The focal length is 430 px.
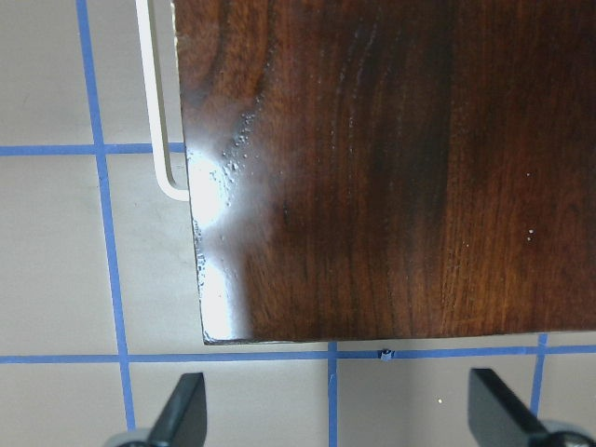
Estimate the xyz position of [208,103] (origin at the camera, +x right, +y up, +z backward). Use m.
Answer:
(-0.049, 0.065, -0.231)

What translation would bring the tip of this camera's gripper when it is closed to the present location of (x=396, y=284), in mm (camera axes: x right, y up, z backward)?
(44, 23, -94)

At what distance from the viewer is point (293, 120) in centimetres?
23.3

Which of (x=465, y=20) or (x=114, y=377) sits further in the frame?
(x=114, y=377)

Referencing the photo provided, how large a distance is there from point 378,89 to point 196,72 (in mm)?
96

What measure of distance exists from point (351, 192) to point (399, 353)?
12.33 inches

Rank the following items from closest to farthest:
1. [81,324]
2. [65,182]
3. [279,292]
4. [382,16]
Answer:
[382,16]
[279,292]
[65,182]
[81,324]

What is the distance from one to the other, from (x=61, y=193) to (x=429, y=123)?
0.392m

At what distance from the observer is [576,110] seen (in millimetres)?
232

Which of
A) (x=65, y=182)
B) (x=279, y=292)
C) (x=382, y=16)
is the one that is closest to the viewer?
(x=382, y=16)

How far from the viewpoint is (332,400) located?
50.8 centimetres

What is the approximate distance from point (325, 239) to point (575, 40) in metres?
0.168

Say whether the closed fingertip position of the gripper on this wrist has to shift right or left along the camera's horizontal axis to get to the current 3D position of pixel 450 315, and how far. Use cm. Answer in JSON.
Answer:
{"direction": "right", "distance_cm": 7.7}

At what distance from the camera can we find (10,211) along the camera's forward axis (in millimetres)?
460

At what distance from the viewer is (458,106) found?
0.231m

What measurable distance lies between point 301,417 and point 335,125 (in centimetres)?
39.8

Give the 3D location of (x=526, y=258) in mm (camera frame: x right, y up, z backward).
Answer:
(131, -19, -250)

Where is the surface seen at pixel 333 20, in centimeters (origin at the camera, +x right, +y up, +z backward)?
(1.7, 10.5, -22.1)

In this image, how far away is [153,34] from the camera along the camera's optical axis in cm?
27.3

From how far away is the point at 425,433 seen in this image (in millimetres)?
518

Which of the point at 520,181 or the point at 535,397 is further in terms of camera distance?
the point at 535,397

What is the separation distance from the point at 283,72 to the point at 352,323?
0.149 metres

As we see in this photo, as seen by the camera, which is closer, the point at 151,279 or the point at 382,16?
the point at 382,16

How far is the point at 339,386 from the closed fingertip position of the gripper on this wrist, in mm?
368

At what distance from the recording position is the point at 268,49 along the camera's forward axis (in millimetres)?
225

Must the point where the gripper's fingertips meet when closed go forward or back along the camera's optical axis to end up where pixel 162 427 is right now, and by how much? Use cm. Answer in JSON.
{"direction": "back", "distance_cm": 4.8}

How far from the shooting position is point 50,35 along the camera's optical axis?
1.383 ft
